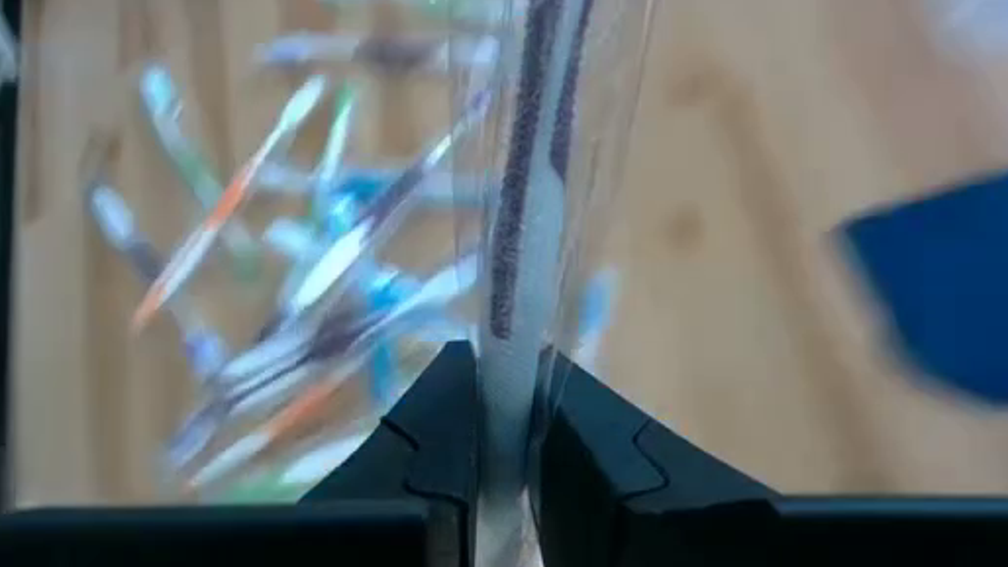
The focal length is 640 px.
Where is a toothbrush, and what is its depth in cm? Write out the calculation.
Location: (302, 103)
Edge pixels: (133, 329), (323, 77)
Span in pixels = √((323 − 133)² + (329 − 77)²) = 316 px
Real span ≈ 20.3 cm
Distance = focal length × real span / span in pixels = 640 × 20.3 / 316 = 41.1 cm
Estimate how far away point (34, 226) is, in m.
0.457
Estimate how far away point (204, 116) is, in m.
0.433
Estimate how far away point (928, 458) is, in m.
0.274
